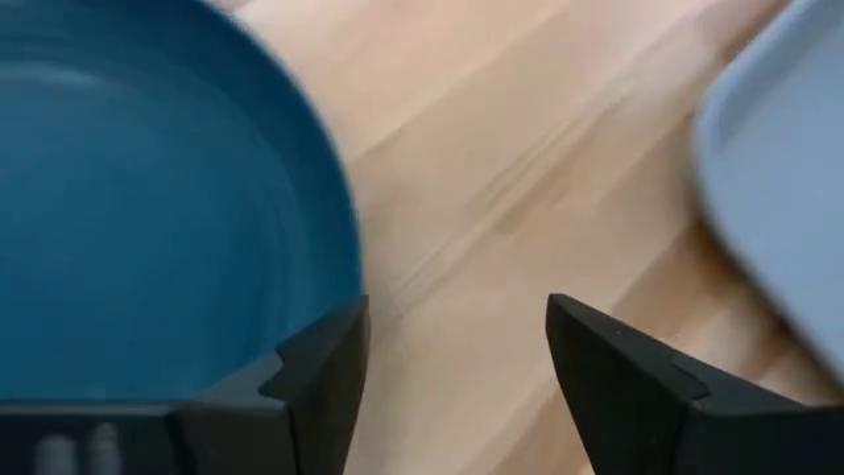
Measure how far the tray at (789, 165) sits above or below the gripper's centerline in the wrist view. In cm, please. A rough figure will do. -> 1 centimetre up
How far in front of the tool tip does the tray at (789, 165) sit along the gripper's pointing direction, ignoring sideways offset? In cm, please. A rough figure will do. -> 17 centimetres
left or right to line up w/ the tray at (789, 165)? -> right
